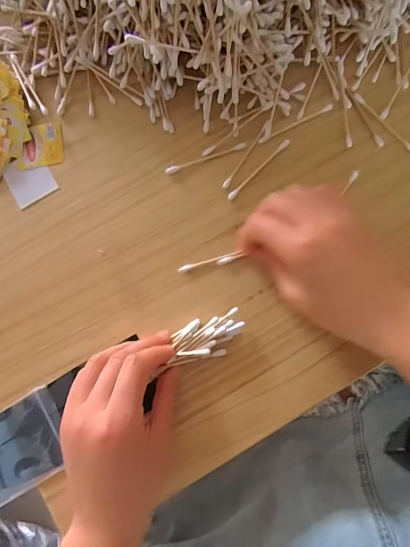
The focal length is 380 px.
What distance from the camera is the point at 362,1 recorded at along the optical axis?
1.027ft

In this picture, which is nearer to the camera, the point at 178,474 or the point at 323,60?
the point at 178,474

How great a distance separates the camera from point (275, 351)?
1.011 feet

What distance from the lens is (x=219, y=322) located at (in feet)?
0.992

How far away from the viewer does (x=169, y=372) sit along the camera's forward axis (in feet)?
0.975

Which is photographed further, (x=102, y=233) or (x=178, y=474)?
(x=102, y=233)

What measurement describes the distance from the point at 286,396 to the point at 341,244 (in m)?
0.136

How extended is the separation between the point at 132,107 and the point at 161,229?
0.115m

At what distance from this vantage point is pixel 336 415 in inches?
17.18

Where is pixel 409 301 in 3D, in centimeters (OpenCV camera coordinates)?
(13.1, 1.8, 24.2)

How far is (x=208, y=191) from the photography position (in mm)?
327

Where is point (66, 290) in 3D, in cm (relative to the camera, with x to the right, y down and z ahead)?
(-11.9, 1.5, 32.4)

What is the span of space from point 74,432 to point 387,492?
0.955 ft

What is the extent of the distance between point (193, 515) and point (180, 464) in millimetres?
91

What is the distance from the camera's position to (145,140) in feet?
1.104

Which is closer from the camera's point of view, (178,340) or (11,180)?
(178,340)

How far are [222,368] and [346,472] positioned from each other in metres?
0.185

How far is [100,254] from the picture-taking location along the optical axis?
32.4cm

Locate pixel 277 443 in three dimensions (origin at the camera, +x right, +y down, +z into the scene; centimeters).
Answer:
(8.3, 19.2, 42.9)

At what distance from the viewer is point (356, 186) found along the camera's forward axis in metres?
0.319
